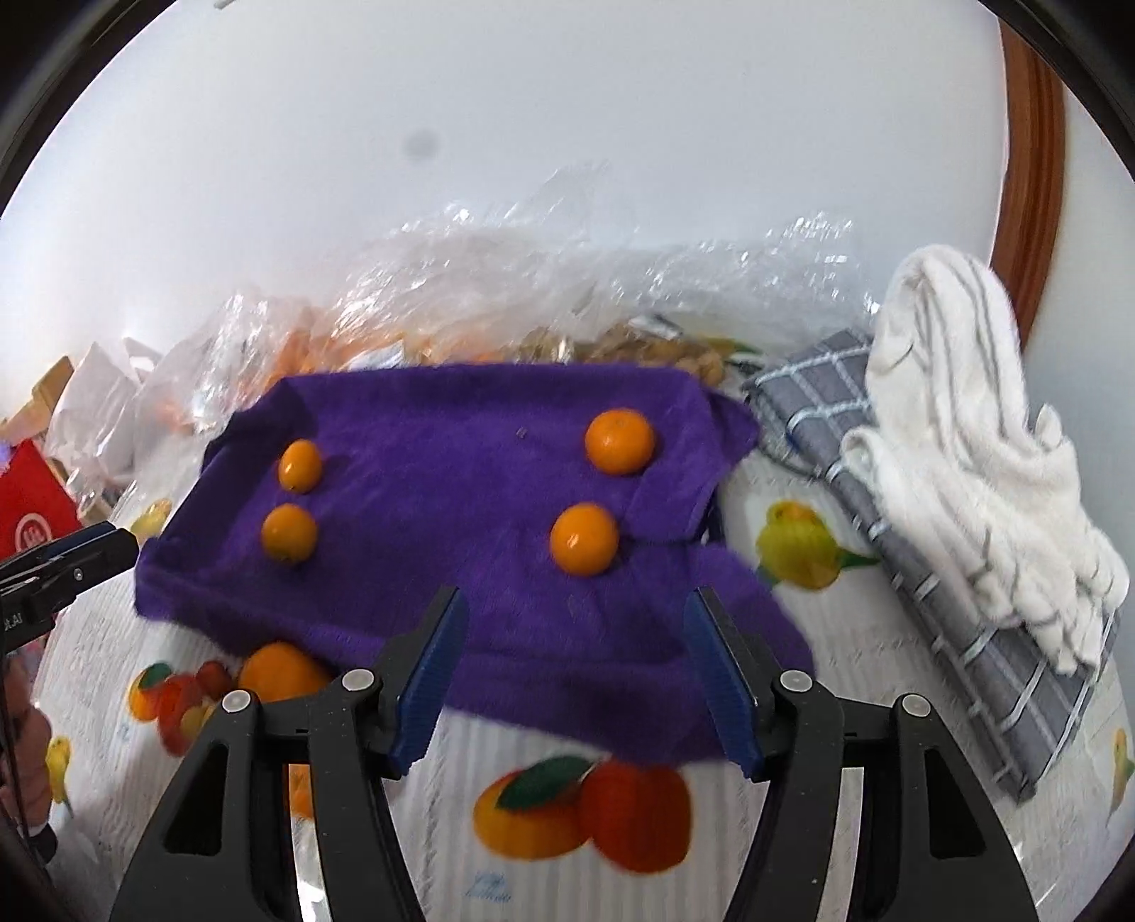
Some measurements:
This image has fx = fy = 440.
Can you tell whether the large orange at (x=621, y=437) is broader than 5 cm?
no

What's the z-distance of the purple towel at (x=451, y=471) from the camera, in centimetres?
26

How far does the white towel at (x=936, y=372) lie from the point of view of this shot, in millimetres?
184

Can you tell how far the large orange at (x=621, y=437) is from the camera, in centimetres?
24

